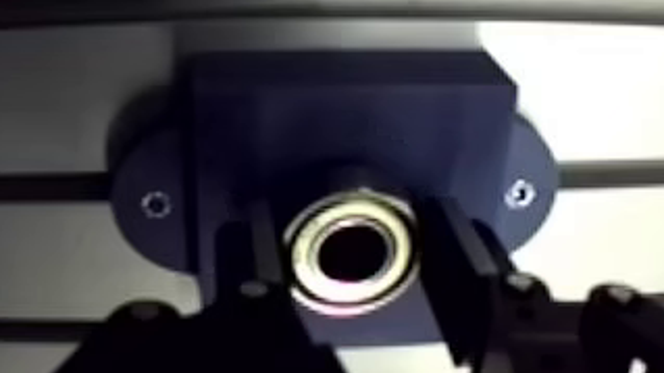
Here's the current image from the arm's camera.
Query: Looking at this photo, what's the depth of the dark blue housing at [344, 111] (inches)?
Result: Close to 7.0 inches.
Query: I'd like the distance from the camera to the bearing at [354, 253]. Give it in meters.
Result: 0.186 meters from the camera.
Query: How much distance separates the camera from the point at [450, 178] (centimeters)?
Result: Around 18.9 centimeters.
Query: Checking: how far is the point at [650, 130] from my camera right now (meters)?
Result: Close to 0.221 meters.
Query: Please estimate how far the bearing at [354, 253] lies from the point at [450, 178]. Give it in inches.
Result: Around 1.1 inches.
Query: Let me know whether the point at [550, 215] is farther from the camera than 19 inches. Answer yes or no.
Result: no
